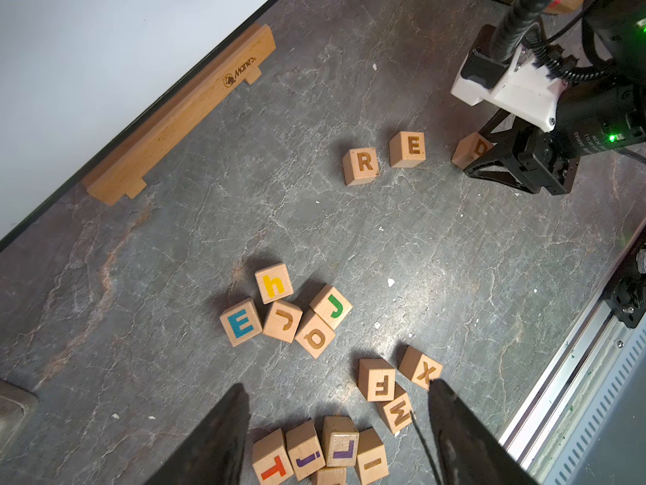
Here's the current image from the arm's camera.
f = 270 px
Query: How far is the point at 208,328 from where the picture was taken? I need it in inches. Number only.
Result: 10.8
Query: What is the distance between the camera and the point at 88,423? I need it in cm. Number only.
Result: 25.1
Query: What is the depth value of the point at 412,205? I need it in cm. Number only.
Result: 32.5
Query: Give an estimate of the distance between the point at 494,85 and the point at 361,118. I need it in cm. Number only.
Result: 13.9
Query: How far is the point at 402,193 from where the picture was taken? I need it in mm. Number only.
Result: 322
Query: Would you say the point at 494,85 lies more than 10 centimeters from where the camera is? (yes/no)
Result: yes
